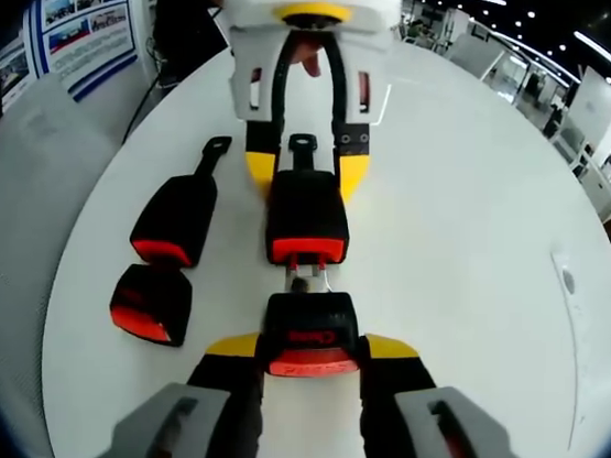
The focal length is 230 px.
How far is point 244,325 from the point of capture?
13.3 cm

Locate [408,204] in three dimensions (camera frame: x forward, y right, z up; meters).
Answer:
(0.197, 0.094, 0.023)

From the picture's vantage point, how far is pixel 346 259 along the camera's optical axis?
16.3cm

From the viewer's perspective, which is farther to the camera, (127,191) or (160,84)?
(160,84)

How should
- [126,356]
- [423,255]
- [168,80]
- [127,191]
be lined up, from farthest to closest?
1. [168,80]
2. [127,191]
3. [423,255]
4. [126,356]

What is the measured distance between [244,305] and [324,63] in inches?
20.83

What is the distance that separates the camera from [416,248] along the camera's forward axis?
0.561 feet

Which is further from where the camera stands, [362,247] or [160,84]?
[160,84]

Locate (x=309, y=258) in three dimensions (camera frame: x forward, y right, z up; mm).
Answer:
(147, 3, -18)

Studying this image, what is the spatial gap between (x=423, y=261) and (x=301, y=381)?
0.407 ft

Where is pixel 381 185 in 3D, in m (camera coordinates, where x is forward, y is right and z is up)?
(0.208, 0.071, 0.041)

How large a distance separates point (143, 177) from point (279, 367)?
0.762 feet

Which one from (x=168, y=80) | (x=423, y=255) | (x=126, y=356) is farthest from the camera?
(x=168, y=80)

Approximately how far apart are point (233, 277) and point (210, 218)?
50mm

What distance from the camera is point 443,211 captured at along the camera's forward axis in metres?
0.20

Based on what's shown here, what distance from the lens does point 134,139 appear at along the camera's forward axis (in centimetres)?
25.4

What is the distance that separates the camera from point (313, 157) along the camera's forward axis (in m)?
0.21

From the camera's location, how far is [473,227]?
0.614ft

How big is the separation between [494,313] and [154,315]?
246 millimetres

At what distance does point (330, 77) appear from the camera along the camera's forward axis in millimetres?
382

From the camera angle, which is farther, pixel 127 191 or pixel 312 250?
pixel 127 191

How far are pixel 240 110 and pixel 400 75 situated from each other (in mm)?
527

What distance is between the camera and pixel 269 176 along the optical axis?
0.16m
